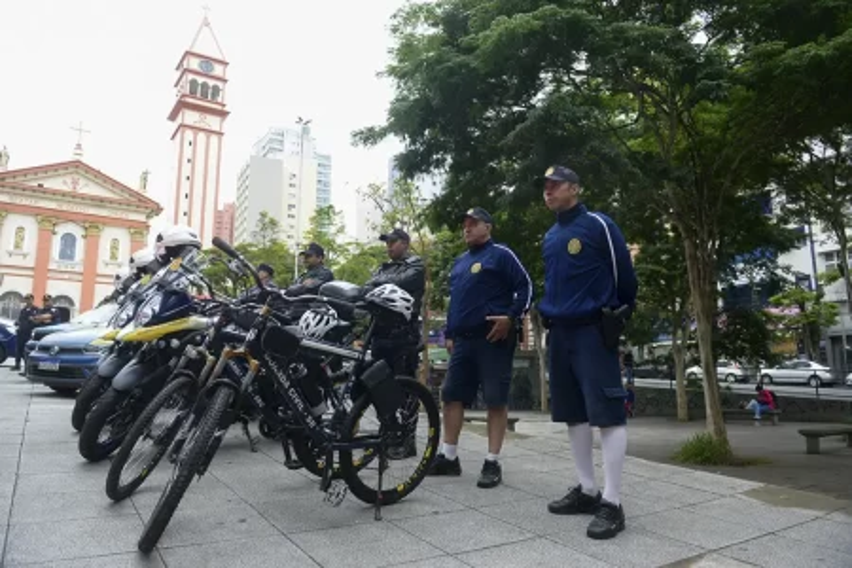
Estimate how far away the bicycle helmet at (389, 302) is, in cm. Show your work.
Opposite edges: (365, 293), (412, 313)
Actual span ≈ 31.4 cm
Apparent span = √((412 − 365)² + (313 − 293)²) = 51 px
Focal length ≈ 590 px
Distance from the camera = focal length × actual span / apparent span = 590 × 31.4 / 51 = 363.3 cm
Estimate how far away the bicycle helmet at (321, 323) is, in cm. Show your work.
Opposite edges: (297, 323), (339, 323)
Actual span ≈ 29.2 cm
Apparent span = 339 − 297 = 42 px
Distance from the camera = focal length × actual span / apparent span = 590 × 29.2 / 42 = 410.2 cm
